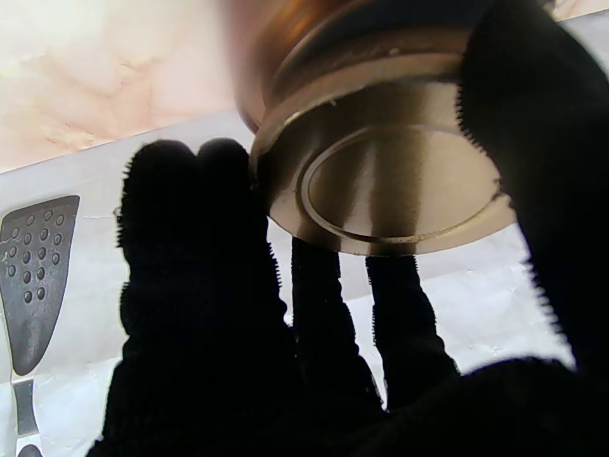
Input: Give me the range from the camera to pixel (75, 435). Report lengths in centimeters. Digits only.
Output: 31.3
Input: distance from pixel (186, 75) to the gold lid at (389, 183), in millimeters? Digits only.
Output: 284
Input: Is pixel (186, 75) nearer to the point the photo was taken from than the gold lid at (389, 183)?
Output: nope
